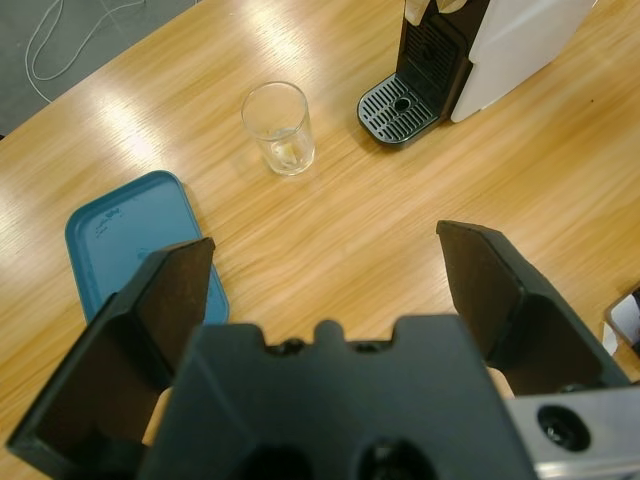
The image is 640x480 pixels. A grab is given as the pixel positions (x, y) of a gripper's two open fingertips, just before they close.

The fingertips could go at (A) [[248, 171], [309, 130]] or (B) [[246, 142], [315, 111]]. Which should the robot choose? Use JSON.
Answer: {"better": "B", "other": "finger_hits_object"}

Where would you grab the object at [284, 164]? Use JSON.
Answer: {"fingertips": [[243, 138], [316, 109]]}

